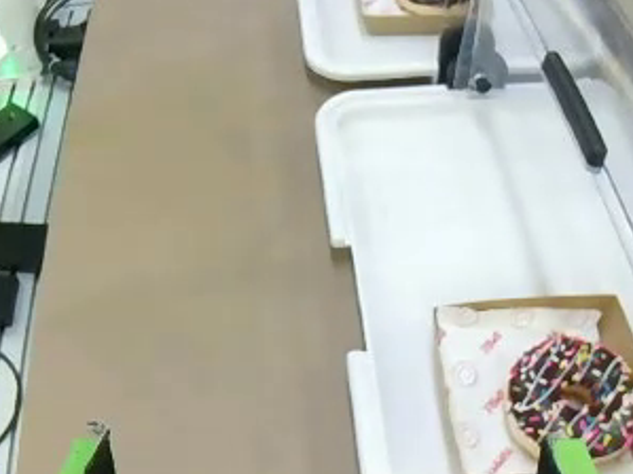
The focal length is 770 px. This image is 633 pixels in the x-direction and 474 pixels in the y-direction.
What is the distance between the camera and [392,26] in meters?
0.783

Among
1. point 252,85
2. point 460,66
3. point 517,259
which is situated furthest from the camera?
point 252,85

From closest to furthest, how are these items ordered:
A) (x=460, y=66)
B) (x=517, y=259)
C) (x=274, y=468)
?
(x=274, y=468), (x=517, y=259), (x=460, y=66)

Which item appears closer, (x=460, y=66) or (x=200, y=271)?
(x=200, y=271)

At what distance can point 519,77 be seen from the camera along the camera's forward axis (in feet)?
2.334

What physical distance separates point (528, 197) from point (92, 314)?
376 mm

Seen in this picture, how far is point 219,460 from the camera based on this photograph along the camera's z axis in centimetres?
50.6

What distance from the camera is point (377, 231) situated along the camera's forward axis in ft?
2.044

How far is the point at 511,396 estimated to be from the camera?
0.500 meters

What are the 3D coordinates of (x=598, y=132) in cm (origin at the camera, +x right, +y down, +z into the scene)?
(16.1, -6.0, 41.6)

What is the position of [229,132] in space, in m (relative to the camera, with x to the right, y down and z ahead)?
(-0.081, -0.099, 0.715)

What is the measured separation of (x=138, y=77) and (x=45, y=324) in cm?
30.9

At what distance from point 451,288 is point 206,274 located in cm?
19.4

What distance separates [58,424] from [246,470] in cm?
14.3

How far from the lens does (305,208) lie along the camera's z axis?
649mm

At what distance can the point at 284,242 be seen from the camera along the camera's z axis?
0.627 m

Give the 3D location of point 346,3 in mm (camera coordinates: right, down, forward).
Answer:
(34, -261, 831)

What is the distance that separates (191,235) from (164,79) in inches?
8.59

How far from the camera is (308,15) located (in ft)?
2.590

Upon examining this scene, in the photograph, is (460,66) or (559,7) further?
(460,66)

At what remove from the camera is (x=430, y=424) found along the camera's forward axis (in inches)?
20.08

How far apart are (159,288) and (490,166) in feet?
1.003

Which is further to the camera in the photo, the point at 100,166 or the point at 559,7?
the point at 100,166
